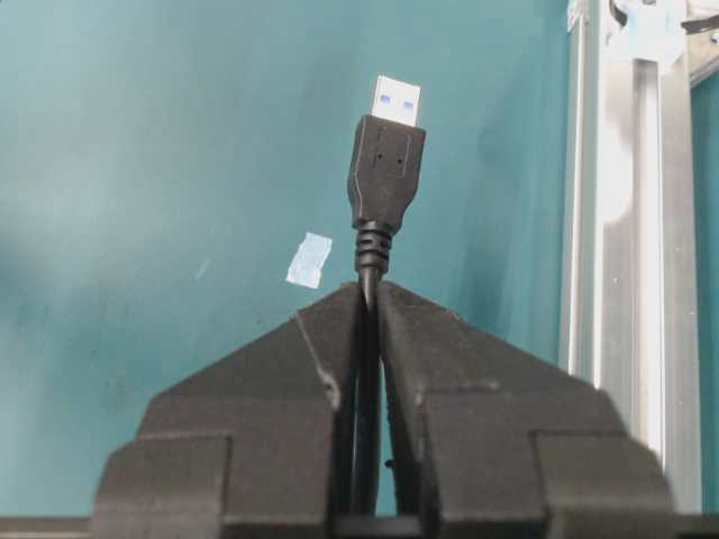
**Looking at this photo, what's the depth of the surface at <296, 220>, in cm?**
roughly 23.1 cm

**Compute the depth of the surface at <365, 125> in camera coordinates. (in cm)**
roughly 16.4 cm

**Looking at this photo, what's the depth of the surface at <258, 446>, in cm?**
roughly 7.2 cm

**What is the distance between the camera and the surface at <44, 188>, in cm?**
roughly 22.6 cm

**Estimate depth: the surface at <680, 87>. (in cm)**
roughly 22.5 cm

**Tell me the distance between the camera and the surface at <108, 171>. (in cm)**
roughly 23.0 cm

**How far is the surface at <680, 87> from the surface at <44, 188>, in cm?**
roughly 19.9 cm

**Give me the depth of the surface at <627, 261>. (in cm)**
roughly 20.6 cm

